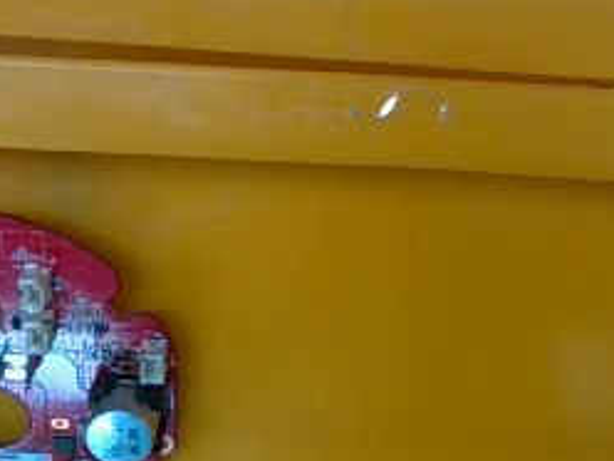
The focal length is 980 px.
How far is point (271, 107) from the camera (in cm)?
16.0
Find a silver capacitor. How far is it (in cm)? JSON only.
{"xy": [120, 425], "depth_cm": 22.2}
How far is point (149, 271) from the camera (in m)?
0.234
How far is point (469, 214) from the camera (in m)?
0.231
